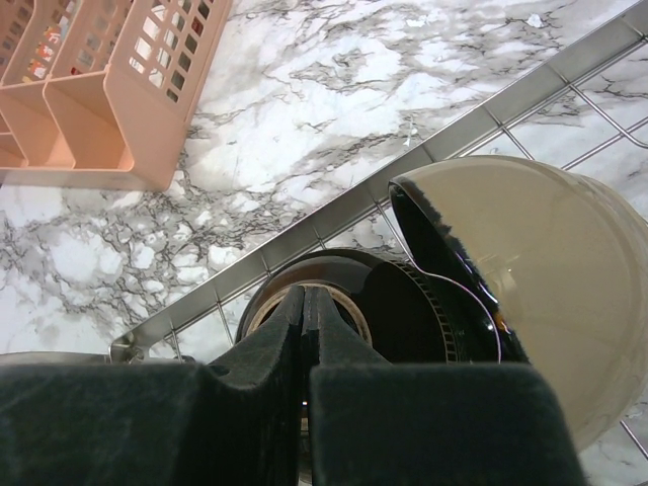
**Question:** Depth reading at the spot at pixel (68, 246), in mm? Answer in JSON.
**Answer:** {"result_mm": 404}

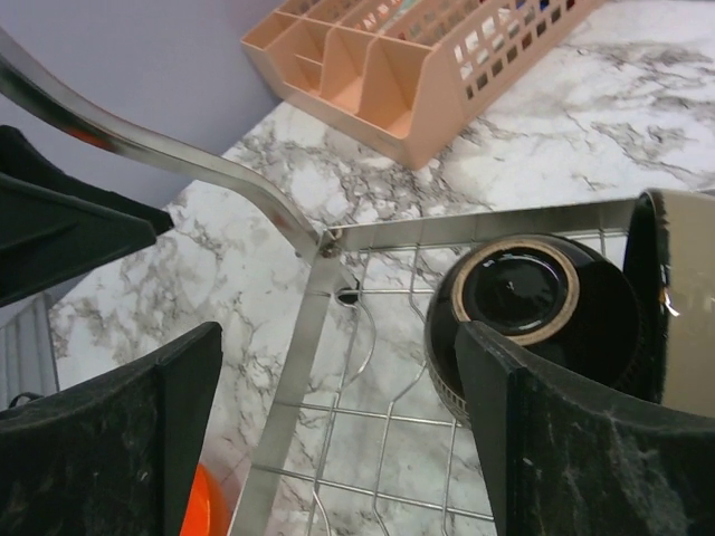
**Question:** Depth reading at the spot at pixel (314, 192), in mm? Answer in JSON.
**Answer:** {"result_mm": 472}

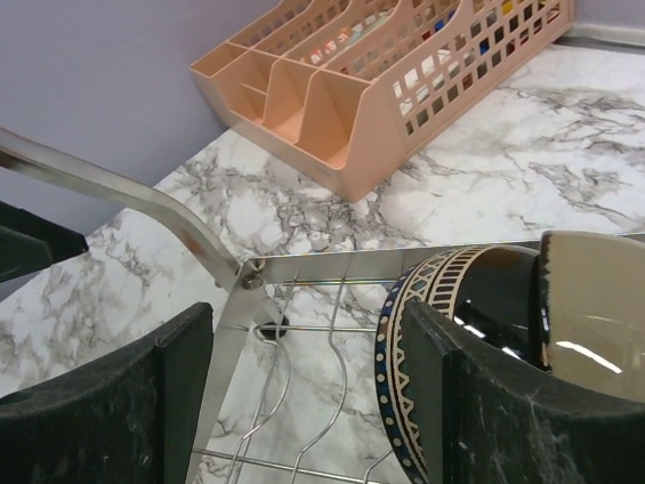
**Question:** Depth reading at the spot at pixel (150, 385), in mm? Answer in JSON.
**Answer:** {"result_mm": 92}

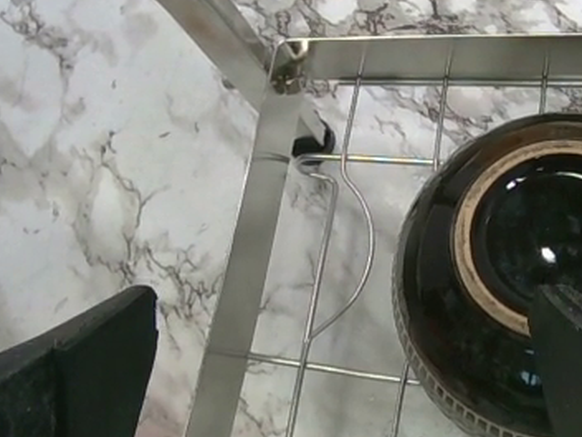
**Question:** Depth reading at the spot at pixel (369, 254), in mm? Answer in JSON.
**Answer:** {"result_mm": 293}

